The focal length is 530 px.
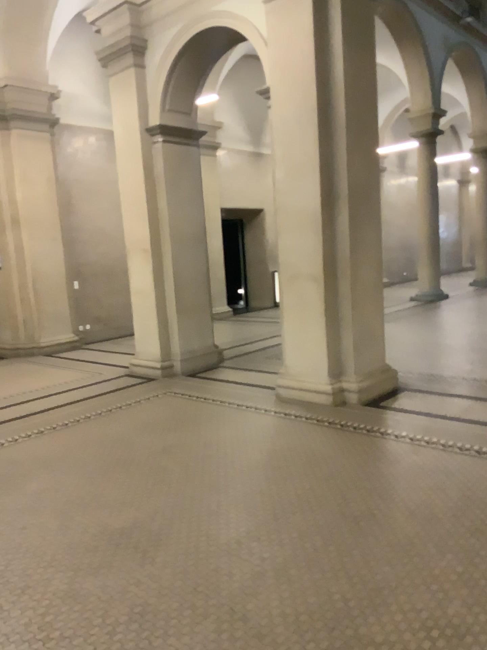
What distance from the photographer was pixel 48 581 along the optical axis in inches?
103

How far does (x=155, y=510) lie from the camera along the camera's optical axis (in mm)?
3250

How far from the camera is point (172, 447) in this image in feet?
14.1

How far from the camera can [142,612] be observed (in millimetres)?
2330

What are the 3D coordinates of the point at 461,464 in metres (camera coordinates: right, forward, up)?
(1.50, 3.63, -1.01)

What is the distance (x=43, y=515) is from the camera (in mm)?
3293

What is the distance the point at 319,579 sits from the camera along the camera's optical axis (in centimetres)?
248

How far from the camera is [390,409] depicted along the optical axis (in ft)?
16.0

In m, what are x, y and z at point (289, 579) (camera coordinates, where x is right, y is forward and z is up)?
(0.22, 2.49, -1.23)

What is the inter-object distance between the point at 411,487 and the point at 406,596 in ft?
3.53

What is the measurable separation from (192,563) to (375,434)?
2.17 m

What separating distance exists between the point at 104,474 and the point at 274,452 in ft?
4.18

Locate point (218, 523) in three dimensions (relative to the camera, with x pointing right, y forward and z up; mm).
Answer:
(-140, 3053, -1183)

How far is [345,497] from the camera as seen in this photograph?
3.25 meters

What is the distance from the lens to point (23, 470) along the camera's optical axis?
4.01 metres
